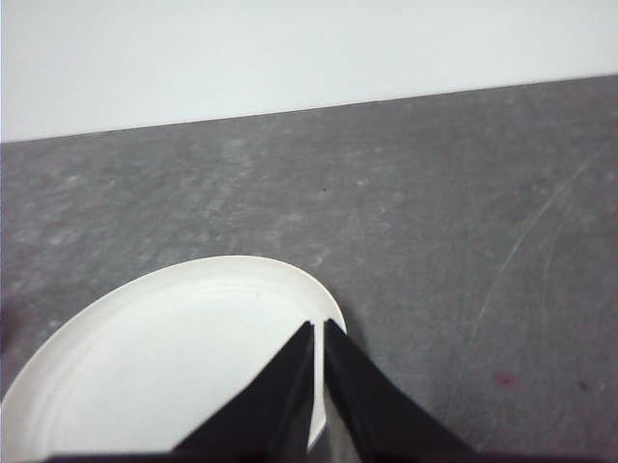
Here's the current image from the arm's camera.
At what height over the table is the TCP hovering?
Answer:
The drop is 12 centimeters.
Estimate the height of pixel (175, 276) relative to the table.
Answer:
It's 2 centimeters up.
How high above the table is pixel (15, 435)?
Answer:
It's 2 centimeters up.
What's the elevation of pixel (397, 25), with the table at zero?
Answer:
It's 11 centimeters up.
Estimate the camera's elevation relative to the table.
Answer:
It's 21 centimeters up.
